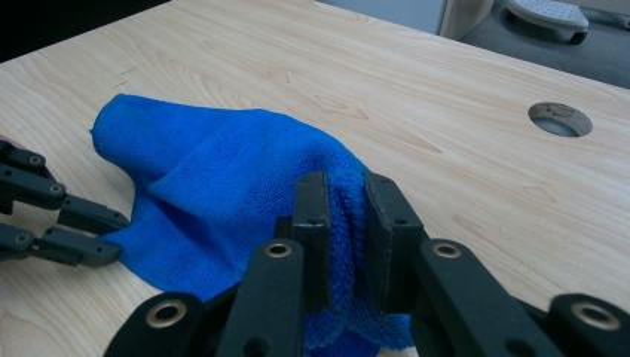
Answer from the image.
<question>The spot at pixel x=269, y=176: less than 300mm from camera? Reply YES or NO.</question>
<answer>YES</answer>
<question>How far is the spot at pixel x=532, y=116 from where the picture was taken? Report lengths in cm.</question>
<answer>28.9cm</answer>
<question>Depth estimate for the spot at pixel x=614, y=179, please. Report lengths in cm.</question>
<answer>23.9cm</answer>
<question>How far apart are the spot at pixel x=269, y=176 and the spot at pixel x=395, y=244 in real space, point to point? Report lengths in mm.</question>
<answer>98mm</answer>
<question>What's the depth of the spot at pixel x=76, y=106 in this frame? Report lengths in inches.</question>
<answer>13.1in</answer>
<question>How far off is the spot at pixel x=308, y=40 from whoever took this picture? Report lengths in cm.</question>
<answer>40.2cm</answer>
